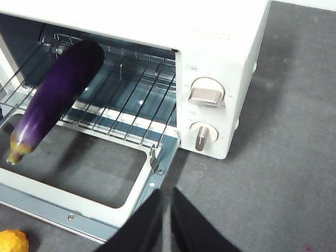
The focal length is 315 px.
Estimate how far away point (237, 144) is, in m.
0.480
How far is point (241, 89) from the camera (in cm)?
34.1
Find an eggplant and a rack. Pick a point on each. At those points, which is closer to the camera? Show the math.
Eggplant: pixel (55, 98), depth ≈ 42.2 cm
Rack: pixel (125, 98), depth ≈ 52.5 cm
Depths: 42.2 < 52.5
Closer to the camera: eggplant
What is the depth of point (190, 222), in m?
0.091
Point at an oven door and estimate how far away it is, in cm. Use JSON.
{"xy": [40, 179], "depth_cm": 45.2}
